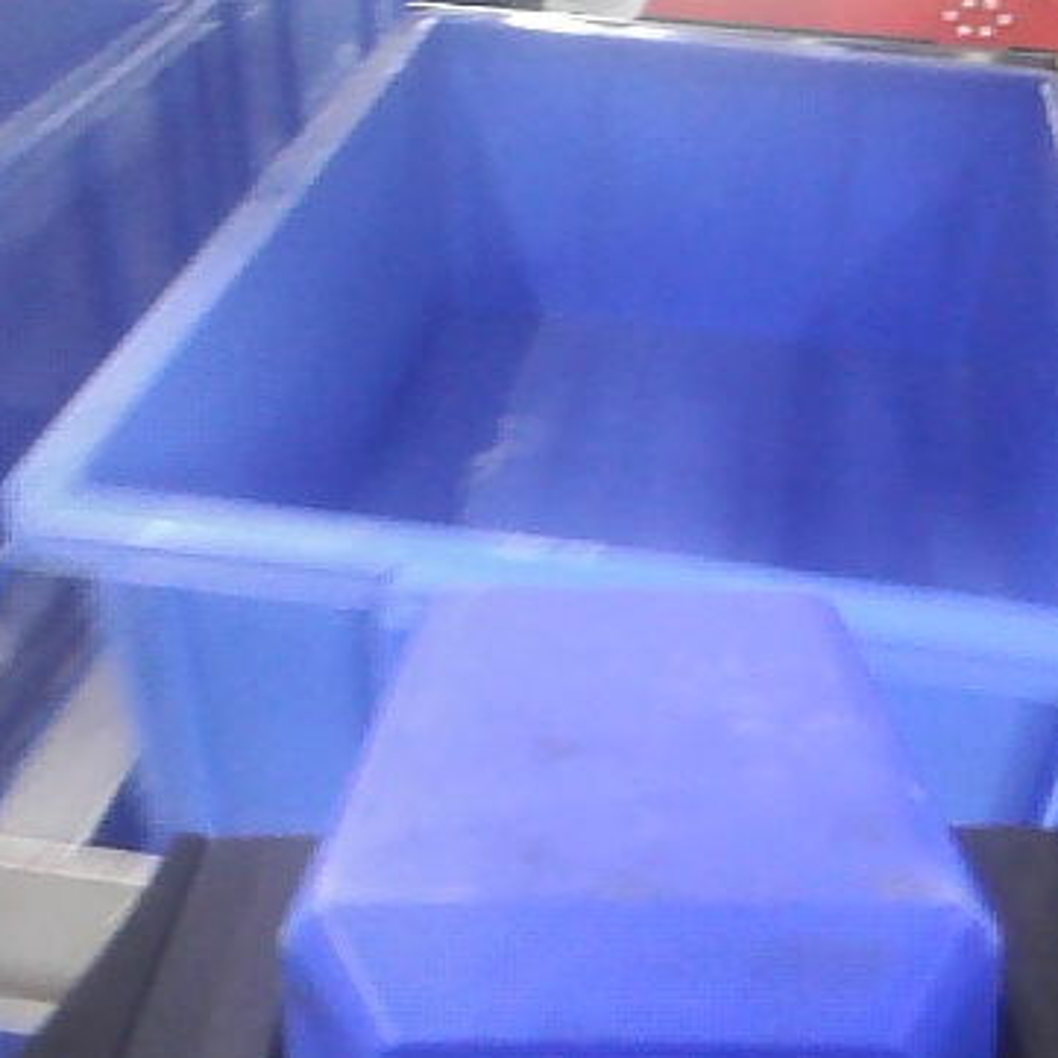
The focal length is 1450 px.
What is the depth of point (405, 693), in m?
0.100
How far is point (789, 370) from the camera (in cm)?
80.9
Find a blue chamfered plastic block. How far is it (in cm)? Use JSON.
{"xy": [643, 936], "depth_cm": 7.6}
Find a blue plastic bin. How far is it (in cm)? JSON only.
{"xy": [622, 306], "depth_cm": 84.6}
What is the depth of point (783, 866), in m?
0.081
